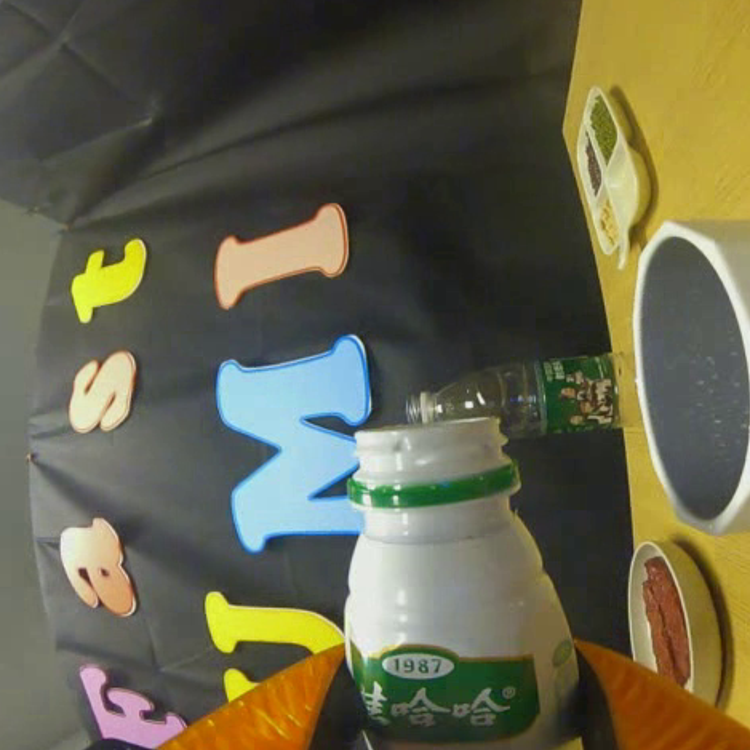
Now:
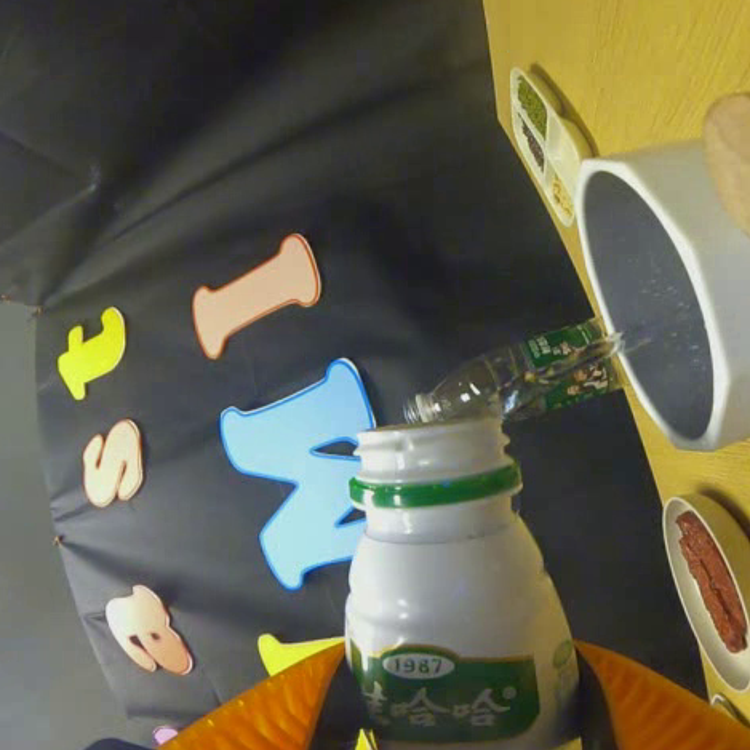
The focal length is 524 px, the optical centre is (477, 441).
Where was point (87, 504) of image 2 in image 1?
[66, 427]
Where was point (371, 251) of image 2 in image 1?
[404, 236]
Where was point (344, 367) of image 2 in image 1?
[352, 343]
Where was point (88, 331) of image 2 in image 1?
[109, 258]
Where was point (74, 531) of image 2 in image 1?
[47, 452]
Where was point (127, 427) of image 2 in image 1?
[124, 359]
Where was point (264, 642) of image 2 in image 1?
[212, 599]
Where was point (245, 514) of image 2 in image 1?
[221, 468]
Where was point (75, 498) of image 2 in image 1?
[57, 419]
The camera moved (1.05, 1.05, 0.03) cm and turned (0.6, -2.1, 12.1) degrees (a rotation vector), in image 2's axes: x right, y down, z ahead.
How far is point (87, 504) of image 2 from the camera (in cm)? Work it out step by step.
Same point in image 1: (66, 427)
Lens distortion: too large to triangulate
Depth ≈ 87.9 cm
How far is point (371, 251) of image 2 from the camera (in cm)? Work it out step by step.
Same point in image 1: (404, 236)
Lens distortion: too large to triangulate
Depth ≈ 75.0 cm
